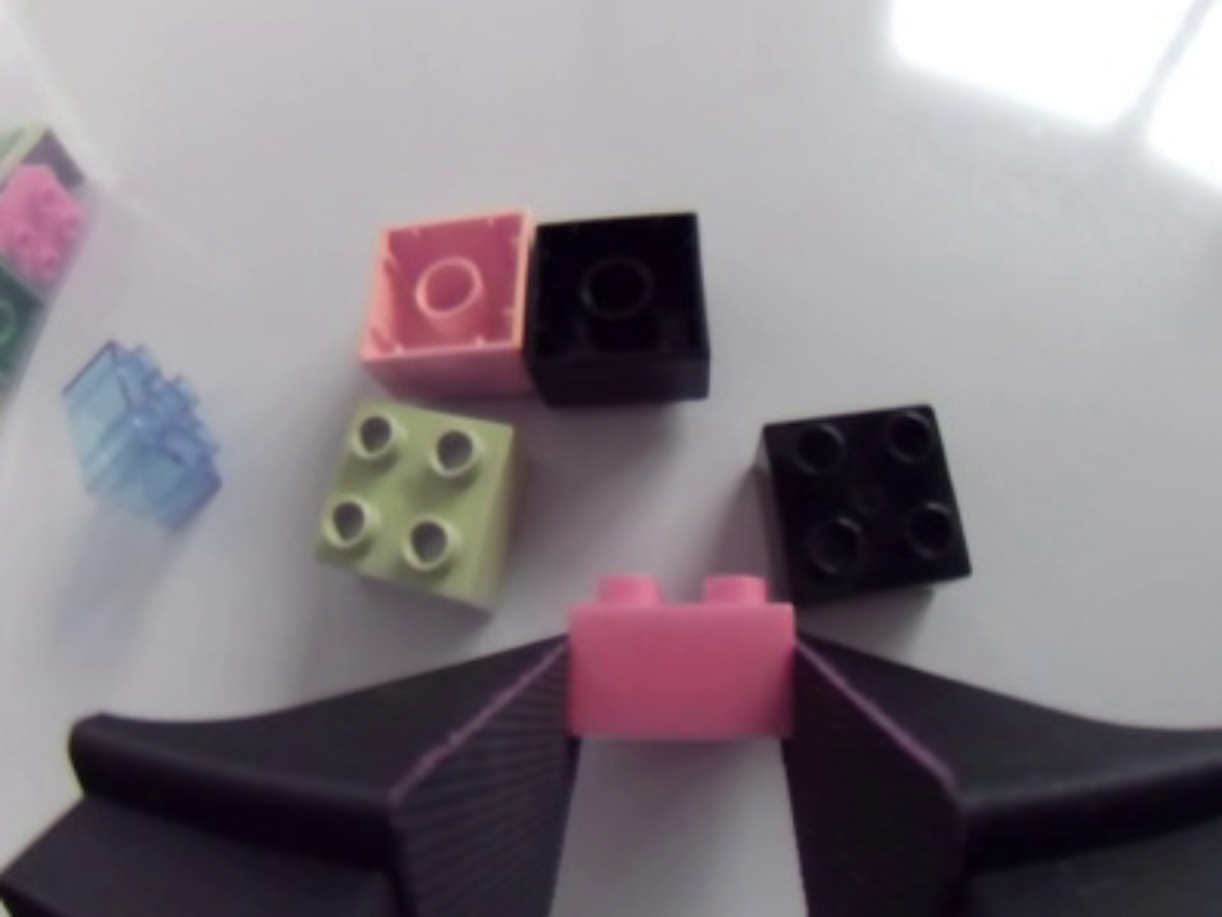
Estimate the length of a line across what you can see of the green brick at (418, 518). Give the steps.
True size ≈ 3.0 cm
Edge pixels: (400, 583), (449, 414)
Apparent size = √((449 - 400)² + (583 - 414)²) = 176 px
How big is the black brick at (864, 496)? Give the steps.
True size ≈ 3.1 cm
Edge pixels: (850, 414), (880, 590)
Apparent size = √((880 - 850)² + (590 - 414)²) = 179 px
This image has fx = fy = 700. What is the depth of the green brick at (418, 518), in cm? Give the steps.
Distance from the camera = focal length × true size / apparent size = 700 × 3.0 / 176 = 11.9 cm
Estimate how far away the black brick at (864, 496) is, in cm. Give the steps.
Distance from the camera = focal length × true size / apparent size = 700 × 3.1 / 179 = 12.1 cm
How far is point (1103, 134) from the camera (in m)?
0.17
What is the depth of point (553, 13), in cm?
18.2
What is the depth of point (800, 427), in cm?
11.8
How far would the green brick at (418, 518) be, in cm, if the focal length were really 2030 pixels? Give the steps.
Distance from the camera = focal length × true size / apparent size = 2030 × 3.0 / 176 = 34.6 cm
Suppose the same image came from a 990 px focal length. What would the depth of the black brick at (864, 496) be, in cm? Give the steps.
Distance from the camera = focal length × true size / apparent size = 990 × 3.1 / 179 = 17.1 cm
